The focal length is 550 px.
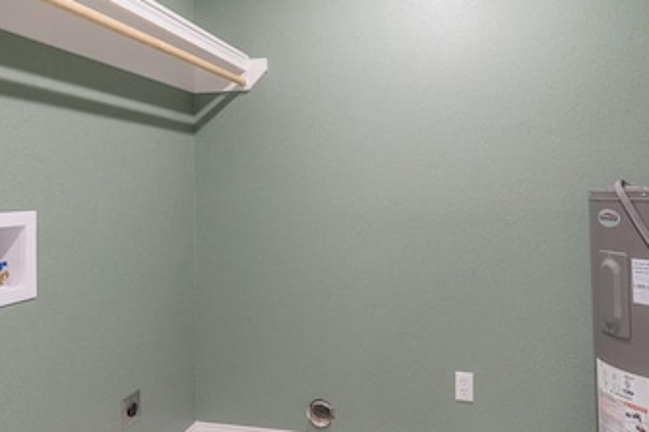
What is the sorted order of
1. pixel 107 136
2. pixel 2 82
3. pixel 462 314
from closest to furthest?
1. pixel 2 82
2. pixel 107 136
3. pixel 462 314

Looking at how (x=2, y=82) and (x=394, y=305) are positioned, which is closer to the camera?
(x=2, y=82)

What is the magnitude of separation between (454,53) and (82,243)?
1.60 meters

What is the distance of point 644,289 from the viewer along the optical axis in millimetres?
1592

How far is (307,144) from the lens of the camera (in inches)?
95.6

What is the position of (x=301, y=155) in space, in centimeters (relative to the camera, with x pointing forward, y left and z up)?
(244, 10, 27)

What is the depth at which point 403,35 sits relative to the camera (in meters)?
2.29

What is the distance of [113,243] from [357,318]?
3.47ft

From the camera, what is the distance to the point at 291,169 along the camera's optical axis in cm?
246

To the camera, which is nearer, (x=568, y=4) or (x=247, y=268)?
(x=568, y=4)

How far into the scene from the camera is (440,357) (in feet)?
7.71

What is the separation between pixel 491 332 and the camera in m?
2.29

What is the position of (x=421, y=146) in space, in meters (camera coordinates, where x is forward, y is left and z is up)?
(2.30, -0.40, 0.30)

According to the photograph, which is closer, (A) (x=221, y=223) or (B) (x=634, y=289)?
(B) (x=634, y=289)

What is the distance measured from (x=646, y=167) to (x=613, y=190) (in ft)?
1.84

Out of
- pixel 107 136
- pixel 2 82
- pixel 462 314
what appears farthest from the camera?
pixel 462 314

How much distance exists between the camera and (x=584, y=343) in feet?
7.21

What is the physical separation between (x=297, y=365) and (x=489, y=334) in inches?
33.0

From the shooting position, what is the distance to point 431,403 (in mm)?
2375

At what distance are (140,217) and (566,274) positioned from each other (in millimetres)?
1680

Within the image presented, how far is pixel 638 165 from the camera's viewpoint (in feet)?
6.89

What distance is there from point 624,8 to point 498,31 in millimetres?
463

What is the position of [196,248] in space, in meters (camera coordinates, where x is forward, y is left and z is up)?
(2.60, 0.60, -0.15)
